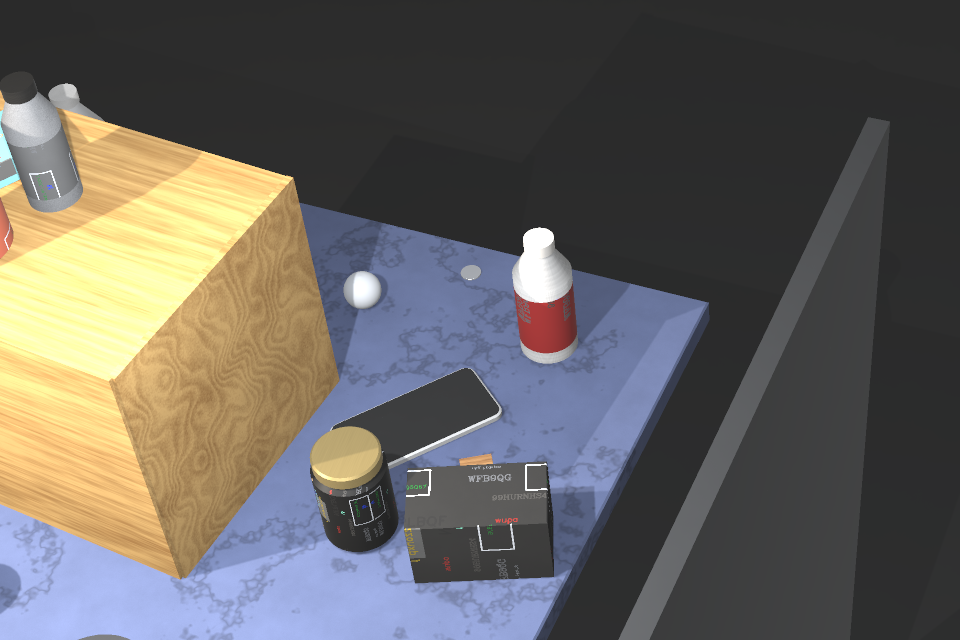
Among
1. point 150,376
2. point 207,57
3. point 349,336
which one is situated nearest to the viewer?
point 150,376

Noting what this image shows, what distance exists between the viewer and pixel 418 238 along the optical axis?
197.5 centimetres

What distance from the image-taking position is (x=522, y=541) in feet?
5.244

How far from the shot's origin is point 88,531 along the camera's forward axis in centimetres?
170.5

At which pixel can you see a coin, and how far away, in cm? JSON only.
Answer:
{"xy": [470, 272], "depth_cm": 192.6}

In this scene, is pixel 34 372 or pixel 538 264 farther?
pixel 538 264

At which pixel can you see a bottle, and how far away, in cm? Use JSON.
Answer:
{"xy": [544, 299], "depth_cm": 175.9}

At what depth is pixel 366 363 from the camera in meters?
1.849

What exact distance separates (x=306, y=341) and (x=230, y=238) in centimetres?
19.0

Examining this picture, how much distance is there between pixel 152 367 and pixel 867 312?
2.256 ft

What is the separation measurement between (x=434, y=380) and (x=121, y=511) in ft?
1.142

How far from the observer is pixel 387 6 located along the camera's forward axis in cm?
349.4

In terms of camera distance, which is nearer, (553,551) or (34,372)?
(34,372)

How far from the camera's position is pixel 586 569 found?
2.501m

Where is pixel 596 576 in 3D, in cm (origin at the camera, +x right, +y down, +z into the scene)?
(16.1, 35.4, 249.1)

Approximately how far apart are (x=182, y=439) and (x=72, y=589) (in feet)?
0.659

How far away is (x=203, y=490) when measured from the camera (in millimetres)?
1660

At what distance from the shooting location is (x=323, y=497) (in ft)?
5.339

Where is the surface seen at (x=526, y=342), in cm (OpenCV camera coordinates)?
(4.7, 2.3, 181.6)
